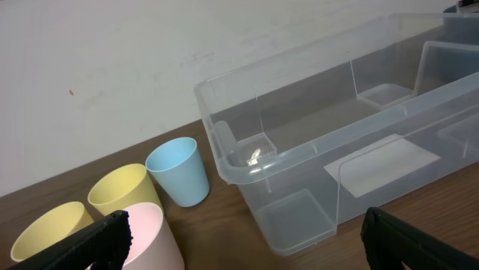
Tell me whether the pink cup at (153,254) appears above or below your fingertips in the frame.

Below.

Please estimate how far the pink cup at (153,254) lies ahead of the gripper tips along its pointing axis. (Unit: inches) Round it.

Around 3 inches.

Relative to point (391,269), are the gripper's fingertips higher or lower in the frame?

Higher.

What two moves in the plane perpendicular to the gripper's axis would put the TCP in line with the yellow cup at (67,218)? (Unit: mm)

221 millimeters left, 158 millimeters down.

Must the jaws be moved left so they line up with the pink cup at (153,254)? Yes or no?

Yes.

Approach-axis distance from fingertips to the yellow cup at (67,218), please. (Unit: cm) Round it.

Around 16 centimeters.

